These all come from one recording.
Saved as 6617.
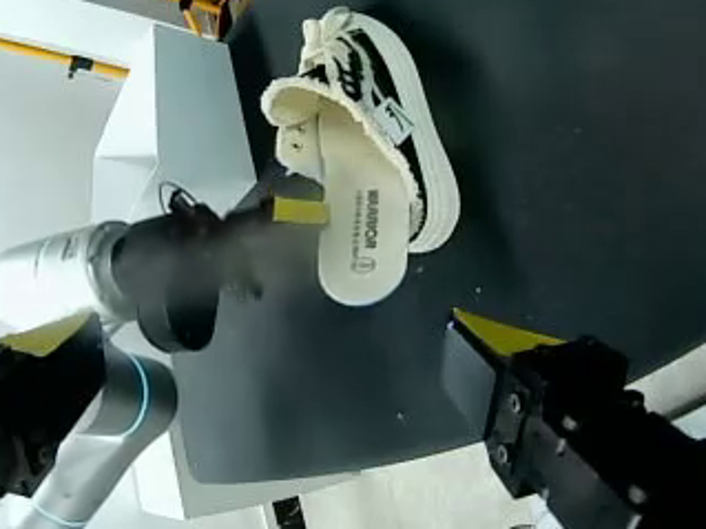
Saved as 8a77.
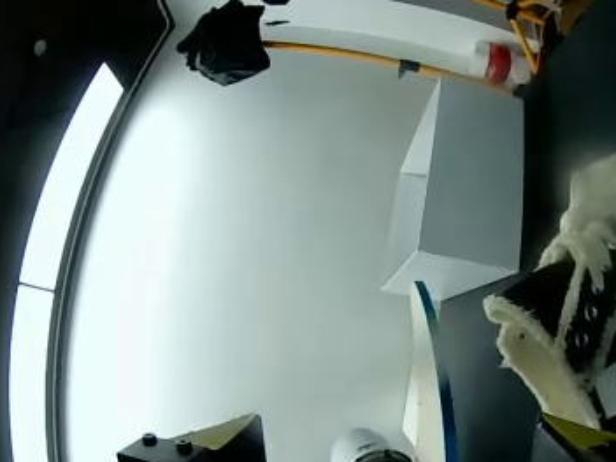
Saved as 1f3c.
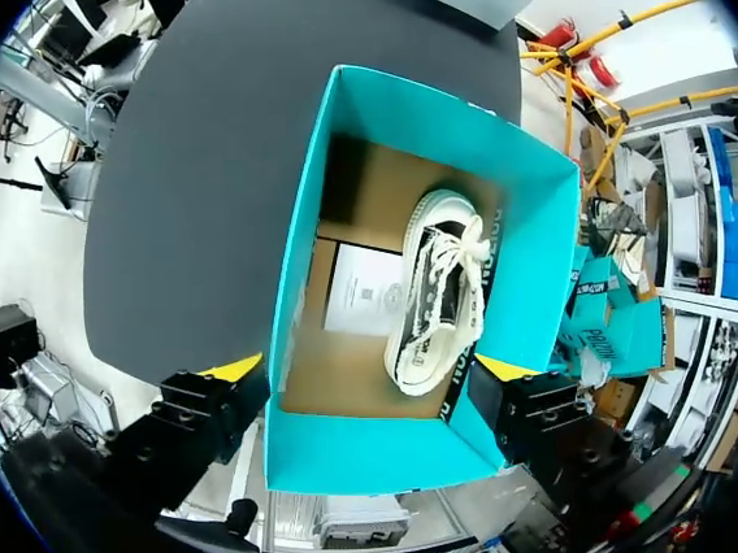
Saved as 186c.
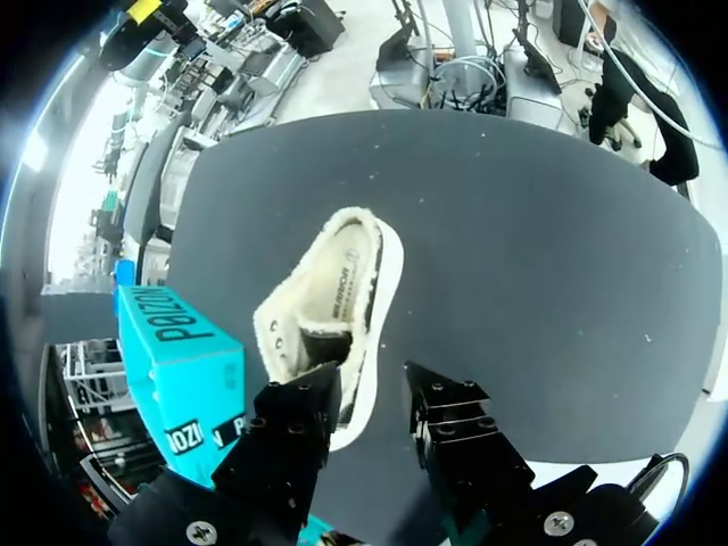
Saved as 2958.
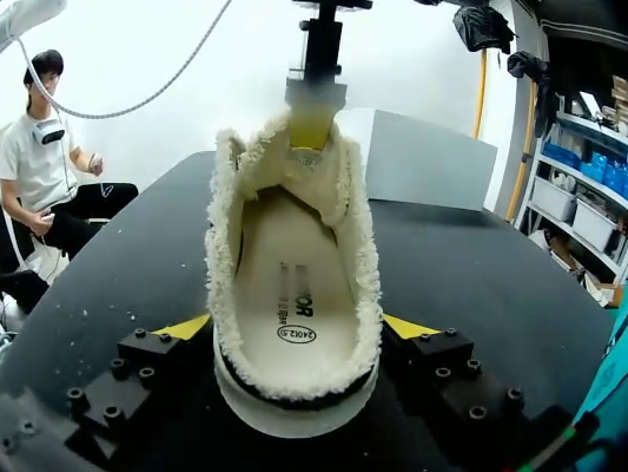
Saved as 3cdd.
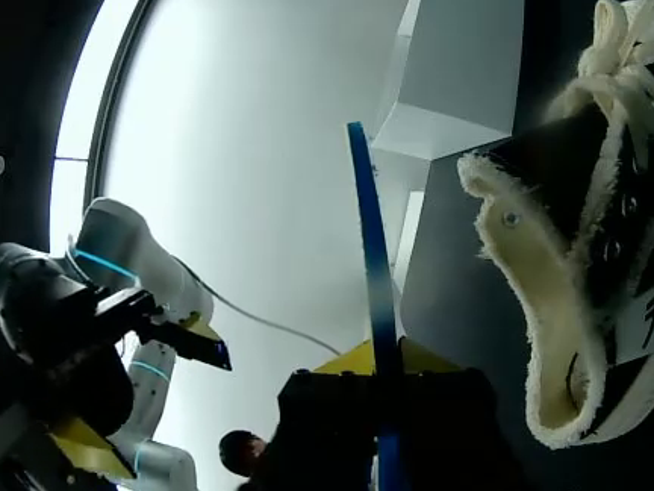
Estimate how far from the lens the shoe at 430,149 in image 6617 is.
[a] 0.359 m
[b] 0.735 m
[a]
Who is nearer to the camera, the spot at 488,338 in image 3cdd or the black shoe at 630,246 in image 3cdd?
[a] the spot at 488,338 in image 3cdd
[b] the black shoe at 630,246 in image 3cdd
[b]
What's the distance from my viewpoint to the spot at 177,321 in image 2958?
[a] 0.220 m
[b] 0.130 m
[b]
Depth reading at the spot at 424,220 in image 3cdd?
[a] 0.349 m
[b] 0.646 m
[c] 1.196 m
[b]
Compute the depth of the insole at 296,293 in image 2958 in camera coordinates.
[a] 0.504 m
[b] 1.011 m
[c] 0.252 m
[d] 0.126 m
[d]
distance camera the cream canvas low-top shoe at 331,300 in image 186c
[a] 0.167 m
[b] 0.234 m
[b]
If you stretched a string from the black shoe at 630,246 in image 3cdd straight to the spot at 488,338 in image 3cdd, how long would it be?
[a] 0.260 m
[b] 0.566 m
[a]
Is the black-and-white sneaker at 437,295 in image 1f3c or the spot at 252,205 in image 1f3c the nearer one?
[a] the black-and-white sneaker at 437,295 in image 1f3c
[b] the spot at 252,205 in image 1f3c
[a]
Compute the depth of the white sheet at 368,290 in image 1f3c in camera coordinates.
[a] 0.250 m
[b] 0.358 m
[b]
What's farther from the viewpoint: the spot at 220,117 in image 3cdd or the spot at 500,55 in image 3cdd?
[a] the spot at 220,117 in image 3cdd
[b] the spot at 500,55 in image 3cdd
[a]
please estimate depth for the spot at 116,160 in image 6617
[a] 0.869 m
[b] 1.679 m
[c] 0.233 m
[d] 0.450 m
[a]
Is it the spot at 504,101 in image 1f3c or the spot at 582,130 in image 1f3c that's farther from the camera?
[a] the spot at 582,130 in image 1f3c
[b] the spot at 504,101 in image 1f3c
[a]
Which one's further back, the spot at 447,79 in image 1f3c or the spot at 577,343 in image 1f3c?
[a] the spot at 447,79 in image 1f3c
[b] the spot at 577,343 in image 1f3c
[b]
